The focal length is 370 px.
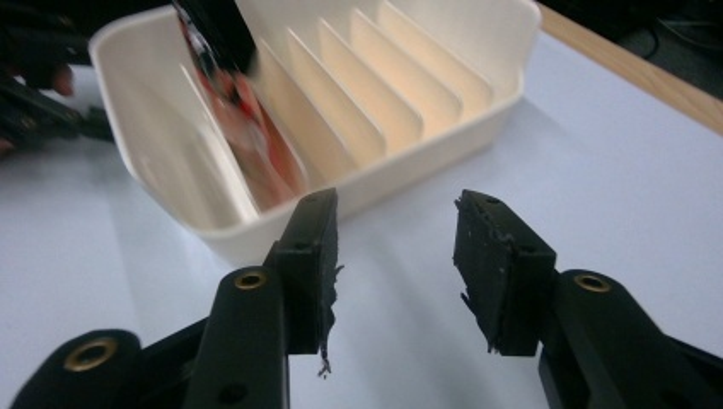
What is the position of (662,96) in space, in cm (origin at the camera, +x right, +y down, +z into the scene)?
(27.1, -9.7, 33.0)

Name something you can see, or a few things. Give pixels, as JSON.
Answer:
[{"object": "dividers", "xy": [375, 111]}]

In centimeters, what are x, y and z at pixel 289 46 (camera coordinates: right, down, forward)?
(-5.2, -11.4, 26.8)

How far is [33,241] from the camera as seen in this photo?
235 millimetres

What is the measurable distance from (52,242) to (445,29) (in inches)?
12.10

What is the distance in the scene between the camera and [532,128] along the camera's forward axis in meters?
0.287

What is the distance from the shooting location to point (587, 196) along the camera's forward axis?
249 mm

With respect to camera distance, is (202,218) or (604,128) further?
(604,128)

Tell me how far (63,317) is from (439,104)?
0.821 ft

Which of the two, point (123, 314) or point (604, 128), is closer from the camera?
point (123, 314)

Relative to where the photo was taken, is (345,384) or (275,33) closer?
(345,384)

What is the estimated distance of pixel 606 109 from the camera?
0.300 meters

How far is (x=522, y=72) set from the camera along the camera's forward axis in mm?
235

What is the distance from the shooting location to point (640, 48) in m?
1.448

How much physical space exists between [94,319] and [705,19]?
2.194 metres

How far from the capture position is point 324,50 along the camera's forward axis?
0.277m

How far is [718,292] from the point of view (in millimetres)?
209

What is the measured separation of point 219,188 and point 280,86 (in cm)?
8.1
